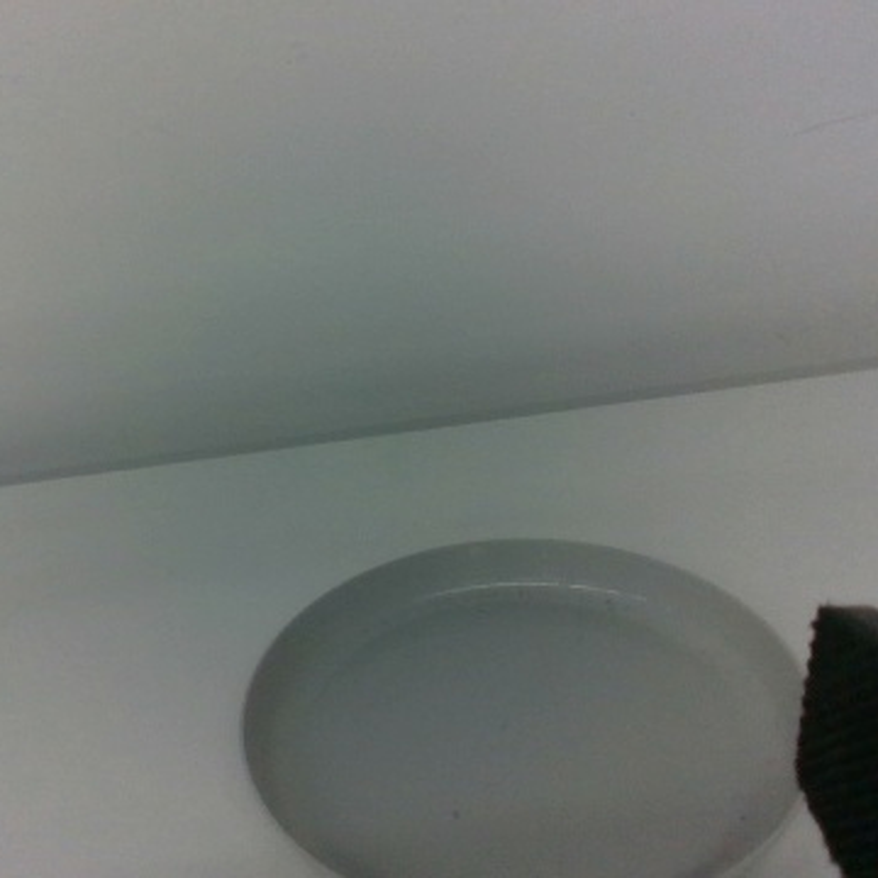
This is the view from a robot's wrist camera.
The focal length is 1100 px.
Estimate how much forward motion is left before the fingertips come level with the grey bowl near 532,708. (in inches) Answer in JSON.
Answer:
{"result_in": 9.7}
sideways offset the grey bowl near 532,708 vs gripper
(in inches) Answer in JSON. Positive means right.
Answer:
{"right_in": 2.6}
